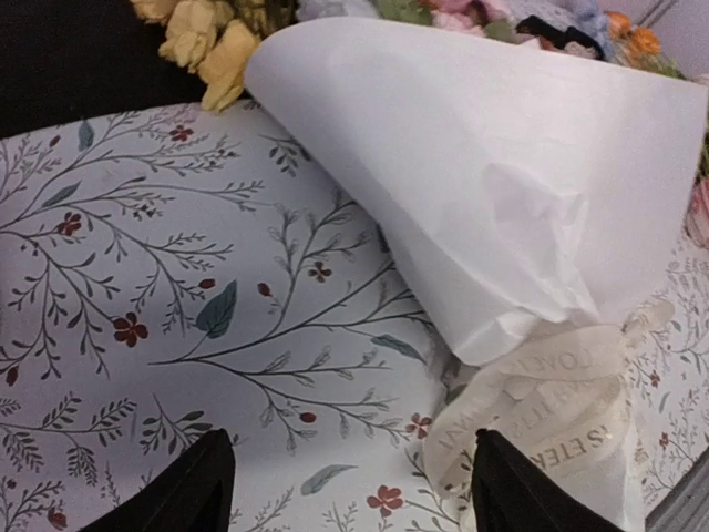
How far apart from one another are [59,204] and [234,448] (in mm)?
174

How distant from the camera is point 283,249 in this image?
210 mm

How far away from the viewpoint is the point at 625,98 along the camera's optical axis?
0.568ft

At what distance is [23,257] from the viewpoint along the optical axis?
16.3 cm

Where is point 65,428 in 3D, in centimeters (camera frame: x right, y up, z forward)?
(-14.7, -8.6, 14.3)

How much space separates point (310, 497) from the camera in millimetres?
167

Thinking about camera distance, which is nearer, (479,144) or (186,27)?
(479,144)

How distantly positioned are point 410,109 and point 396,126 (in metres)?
0.013

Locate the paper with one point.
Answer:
(499, 166)

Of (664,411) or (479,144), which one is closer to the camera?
(479,144)

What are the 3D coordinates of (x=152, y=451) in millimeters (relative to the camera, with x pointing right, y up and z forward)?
(-99, -95, 154)

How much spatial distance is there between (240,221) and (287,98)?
0.076 m

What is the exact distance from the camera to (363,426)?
18.8 centimetres

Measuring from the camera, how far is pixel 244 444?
0.553 feet

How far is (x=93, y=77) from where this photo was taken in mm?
211

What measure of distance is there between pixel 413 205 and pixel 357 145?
3.4 centimetres

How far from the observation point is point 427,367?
0.686 feet

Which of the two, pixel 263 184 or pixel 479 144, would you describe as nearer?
pixel 479 144
